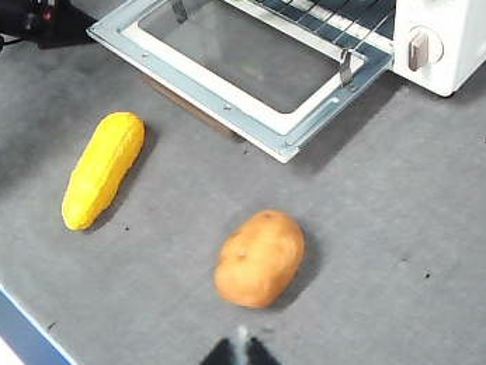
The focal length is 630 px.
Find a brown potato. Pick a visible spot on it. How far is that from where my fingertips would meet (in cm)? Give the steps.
Where the fingertips would meet: at (240, 353), depth ≈ 13.4 cm
Brown potato: at (259, 259), depth ≈ 50.3 cm
Forward = object depth − fingertip depth = 50.3 − 13.4 = 36.9 cm
Right of the fingertips ≈ 1.4 cm
Down from the fingertips ≈ -0.4 cm
Distance = √(forward² + right² + down²) = √(36.9² + 1.4² + (-0.4)²) = 36.9 cm
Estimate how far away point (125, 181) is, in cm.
62.7
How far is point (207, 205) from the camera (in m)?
0.600
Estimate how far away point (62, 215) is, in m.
0.615
